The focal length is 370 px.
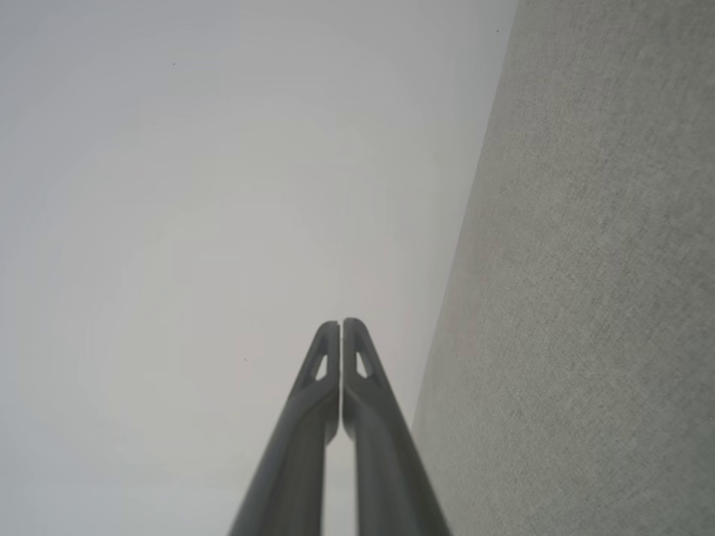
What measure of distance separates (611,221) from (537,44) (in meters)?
0.153

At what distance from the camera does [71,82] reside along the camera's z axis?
38.6 centimetres

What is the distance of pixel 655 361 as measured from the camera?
154 millimetres

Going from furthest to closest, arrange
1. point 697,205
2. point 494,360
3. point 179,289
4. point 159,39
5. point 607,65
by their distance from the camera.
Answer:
point 179,289 → point 159,39 → point 494,360 → point 607,65 → point 697,205

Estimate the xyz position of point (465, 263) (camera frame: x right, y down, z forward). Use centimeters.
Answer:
(10.6, -0.4, 36.7)

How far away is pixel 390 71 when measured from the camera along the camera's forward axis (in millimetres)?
444

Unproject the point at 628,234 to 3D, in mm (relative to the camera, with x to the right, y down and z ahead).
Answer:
(121, -15, 170)

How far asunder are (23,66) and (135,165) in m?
0.154

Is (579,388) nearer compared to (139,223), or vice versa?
(579,388)

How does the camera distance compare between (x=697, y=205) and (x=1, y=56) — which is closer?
(x=697, y=205)

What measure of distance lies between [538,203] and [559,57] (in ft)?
0.291

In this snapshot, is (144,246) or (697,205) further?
(144,246)

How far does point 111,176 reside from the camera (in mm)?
440

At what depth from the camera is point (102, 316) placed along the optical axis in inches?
20.86

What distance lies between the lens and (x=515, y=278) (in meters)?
0.266

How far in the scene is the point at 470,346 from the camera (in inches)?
13.56

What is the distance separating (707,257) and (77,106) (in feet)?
1.822

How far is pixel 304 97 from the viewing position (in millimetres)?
436

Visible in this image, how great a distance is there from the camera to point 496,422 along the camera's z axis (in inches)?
11.16

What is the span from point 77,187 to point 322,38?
357mm

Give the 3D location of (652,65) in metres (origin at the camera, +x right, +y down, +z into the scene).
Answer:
(0.126, -0.086, 0.158)

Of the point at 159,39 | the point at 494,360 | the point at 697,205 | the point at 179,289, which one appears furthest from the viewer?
the point at 179,289

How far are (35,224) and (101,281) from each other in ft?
0.363
